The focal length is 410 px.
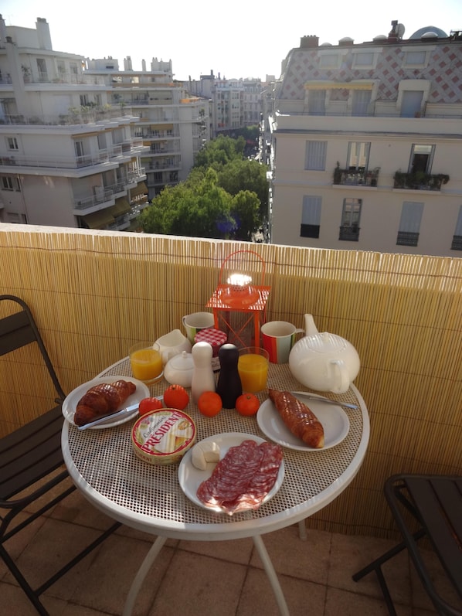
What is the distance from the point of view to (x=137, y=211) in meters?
19.2

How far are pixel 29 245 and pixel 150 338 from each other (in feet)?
1.91

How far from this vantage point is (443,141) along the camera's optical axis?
9211 mm

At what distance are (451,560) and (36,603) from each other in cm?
115

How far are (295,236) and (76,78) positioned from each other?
12202mm

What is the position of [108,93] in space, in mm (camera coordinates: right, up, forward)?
(-6718, 11741, 22438)

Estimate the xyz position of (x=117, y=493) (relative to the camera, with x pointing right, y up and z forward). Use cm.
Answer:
(-23, -37, 82)

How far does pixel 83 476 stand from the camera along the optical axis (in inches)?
33.7

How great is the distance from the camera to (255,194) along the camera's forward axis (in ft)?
56.6

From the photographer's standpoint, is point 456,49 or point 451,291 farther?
point 456,49

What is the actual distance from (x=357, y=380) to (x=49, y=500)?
4.33 feet

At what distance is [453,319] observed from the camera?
4.11 ft

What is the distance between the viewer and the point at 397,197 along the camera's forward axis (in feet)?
33.2

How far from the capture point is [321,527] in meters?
1.59

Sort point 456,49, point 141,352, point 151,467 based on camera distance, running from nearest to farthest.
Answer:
point 151,467
point 141,352
point 456,49

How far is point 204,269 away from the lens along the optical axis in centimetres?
144

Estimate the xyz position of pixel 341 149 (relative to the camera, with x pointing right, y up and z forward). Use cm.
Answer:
(269, 384, 991)

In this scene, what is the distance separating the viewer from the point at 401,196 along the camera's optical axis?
33.0ft

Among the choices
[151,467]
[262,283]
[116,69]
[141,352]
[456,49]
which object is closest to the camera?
[151,467]

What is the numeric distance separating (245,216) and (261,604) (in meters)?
16.3

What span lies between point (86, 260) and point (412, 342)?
3.88ft

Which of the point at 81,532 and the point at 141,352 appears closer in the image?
the point at 141,352

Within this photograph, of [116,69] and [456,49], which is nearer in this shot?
[456,49]
